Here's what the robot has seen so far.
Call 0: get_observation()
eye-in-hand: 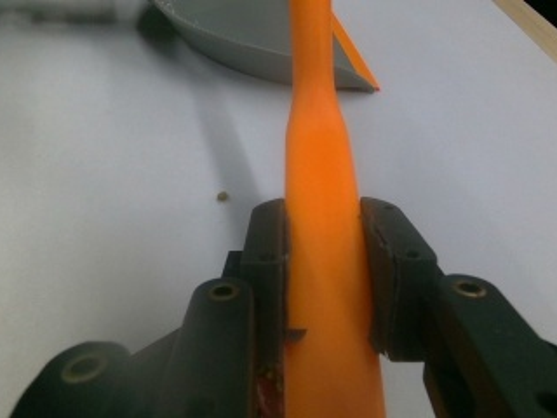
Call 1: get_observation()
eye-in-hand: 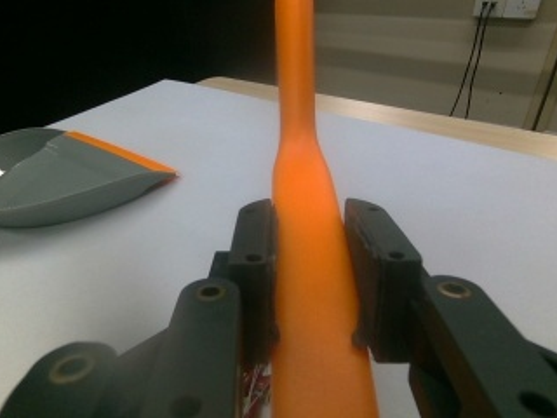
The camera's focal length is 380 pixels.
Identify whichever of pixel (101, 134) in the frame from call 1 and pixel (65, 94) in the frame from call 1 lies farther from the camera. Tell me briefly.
pixel (65, 94) in the frame from call 1

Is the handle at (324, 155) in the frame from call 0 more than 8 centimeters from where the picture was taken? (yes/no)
yes

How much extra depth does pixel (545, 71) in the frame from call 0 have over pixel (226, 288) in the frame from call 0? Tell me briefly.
Pixel (545, 71) in the frame from call 0 is 23.8 centimeters farther back.

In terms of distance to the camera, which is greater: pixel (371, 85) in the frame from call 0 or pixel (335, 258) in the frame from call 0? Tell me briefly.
I'd go with pixel (371, 85) in the frame from call 0.

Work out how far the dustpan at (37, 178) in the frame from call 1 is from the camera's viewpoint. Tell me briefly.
Around 34.4 centimeters.

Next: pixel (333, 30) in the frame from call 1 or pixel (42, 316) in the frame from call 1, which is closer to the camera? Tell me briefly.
Pixel (42, 316) in the frame from call 1 is closest.

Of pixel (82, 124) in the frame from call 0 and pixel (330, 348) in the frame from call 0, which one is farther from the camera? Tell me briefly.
Pixel (82, 124) in the frame from call 0, it's more distant.

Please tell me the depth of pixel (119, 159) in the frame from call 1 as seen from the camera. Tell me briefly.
Estimated at 35.7 centimeters.

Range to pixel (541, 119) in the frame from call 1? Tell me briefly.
Pixel (541, 119) in the frame from call 1 sits about 125.8 centimeters away.

